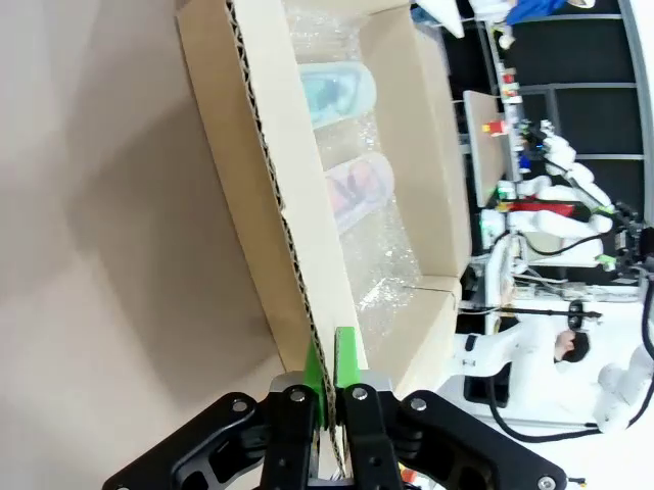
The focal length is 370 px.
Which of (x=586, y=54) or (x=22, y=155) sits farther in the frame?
(x=586, y=54)

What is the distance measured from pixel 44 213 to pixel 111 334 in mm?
85

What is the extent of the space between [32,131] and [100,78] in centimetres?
5.7

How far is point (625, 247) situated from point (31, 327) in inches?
32.17

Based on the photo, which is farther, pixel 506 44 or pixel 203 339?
pixel 506 44

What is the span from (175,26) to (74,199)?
150mm

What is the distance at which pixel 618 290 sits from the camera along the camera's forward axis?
14.038 feet

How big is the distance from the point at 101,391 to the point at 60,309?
5.8 centimetres

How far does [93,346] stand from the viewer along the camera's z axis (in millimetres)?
189

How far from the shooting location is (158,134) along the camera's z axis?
22.6cm

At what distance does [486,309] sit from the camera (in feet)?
7.61

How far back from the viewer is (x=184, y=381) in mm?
244

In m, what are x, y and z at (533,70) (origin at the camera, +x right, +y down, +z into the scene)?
(2.600, -2.256, 3.752)

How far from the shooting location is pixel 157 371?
0.744 feet

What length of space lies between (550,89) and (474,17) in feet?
6.17

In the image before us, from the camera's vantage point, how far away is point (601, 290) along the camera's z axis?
14.769 feet

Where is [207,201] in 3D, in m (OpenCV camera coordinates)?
(-0.088, -0.037, 0.265)

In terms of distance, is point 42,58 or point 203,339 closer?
point 42,58

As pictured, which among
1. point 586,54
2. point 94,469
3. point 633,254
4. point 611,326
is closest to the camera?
point 94,469

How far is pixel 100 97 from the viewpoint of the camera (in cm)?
18.7

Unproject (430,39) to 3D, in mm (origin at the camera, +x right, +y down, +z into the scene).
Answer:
(241, -489, 737)

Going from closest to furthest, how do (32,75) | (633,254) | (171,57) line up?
(32,75), (171,57), (633,254)

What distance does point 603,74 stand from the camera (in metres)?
3.19
